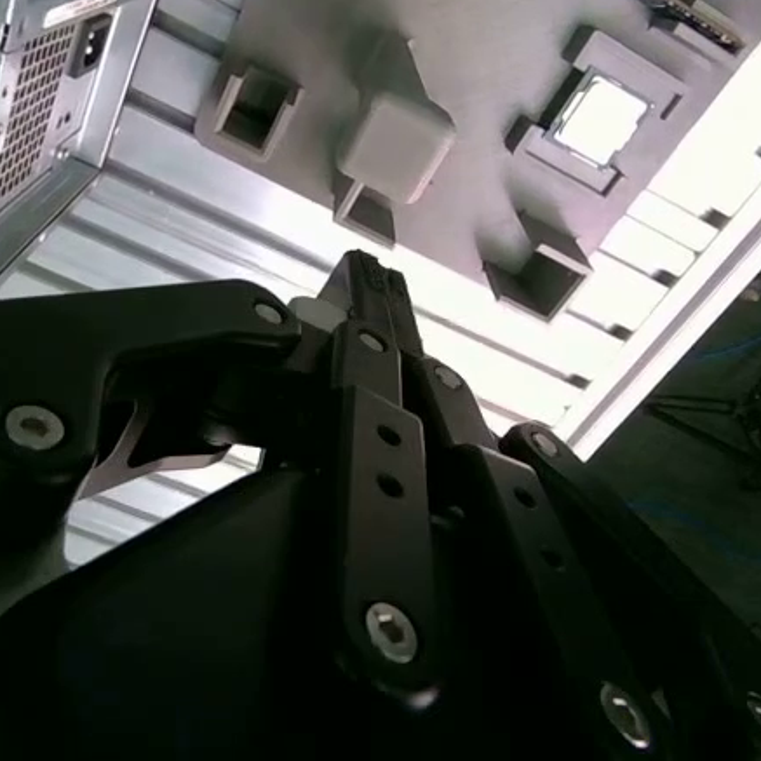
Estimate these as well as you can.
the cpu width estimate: 1.4 inches
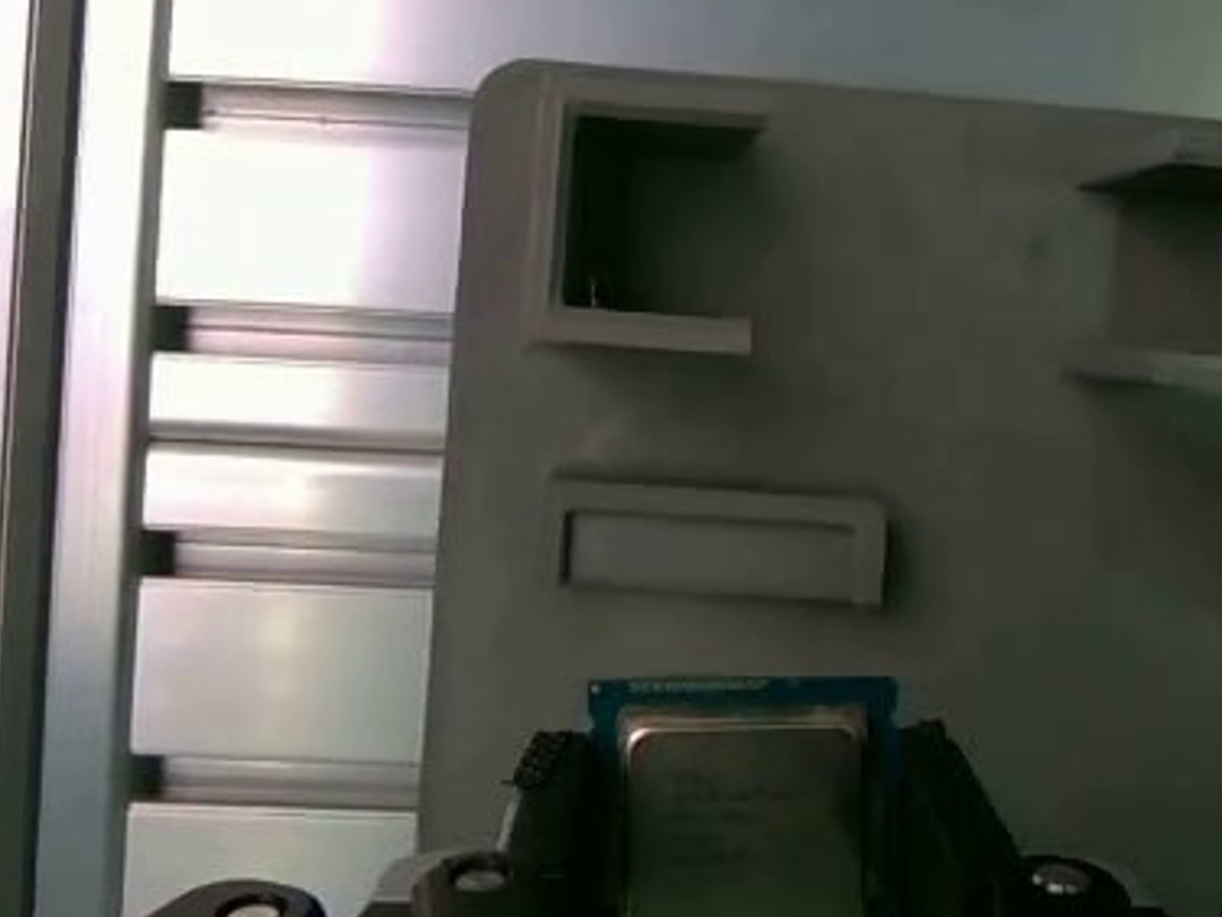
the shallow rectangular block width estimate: 0.7 inches
